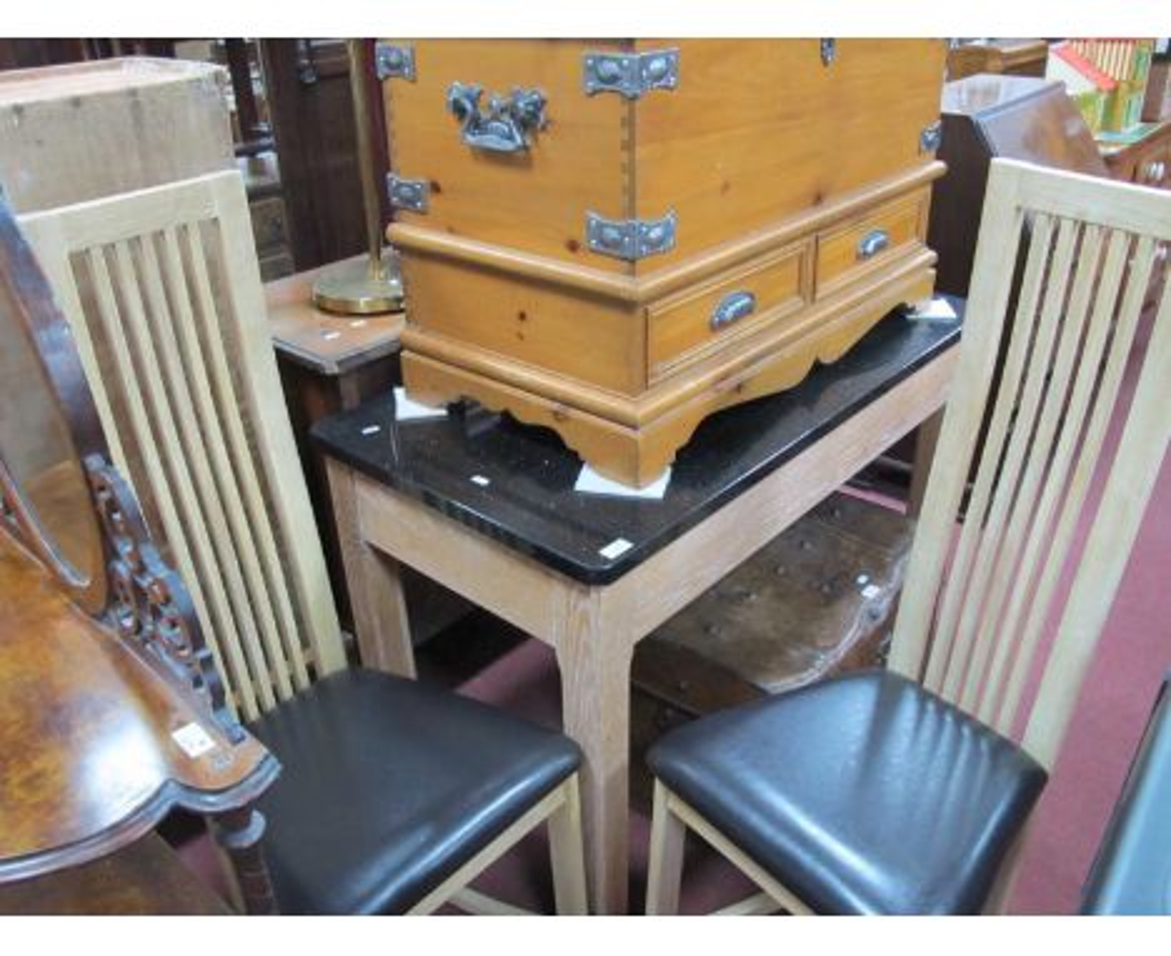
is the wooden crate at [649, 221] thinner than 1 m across yes
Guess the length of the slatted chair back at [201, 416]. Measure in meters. 0.70 m
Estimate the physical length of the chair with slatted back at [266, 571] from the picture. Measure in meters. 1.06 m
